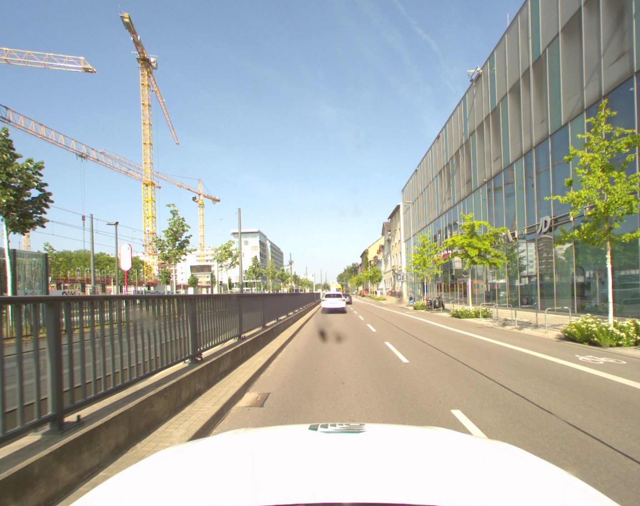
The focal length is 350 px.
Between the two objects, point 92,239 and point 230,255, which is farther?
point 92,239

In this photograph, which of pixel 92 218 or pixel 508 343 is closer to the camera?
pixel 508 343

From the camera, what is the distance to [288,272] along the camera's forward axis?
6970 cm

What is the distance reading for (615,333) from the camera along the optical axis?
27.8 ft

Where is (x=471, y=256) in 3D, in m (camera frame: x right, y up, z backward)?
(8.16, -0.21, -18.41)

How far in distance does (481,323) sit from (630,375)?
10.1 metres

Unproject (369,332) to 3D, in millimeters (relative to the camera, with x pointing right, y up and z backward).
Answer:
(1838, -2918, -12532)

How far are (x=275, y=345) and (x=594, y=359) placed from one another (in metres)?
7.33

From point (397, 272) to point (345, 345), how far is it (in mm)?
52849

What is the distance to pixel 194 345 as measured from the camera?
197 inches

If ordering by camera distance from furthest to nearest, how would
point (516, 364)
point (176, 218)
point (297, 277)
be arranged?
point (297, 277)
point (176, 218)
point (516, 364)

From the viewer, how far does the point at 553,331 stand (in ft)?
37.7

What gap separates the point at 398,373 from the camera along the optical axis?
6077 mm

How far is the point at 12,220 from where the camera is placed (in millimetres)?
10322

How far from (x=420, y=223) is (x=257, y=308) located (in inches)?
1551

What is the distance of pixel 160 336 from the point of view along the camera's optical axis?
412 centimetres

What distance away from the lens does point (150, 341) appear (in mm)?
3930

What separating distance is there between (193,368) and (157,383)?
70 centimetres

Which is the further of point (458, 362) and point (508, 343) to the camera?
point (508, 343)

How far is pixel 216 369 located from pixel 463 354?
218 inches

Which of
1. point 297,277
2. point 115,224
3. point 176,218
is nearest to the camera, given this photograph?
point 115,224

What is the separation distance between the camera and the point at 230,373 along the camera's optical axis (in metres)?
5.78

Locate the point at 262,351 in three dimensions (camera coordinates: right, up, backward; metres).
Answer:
(-1.37, -2.33, -8.16)
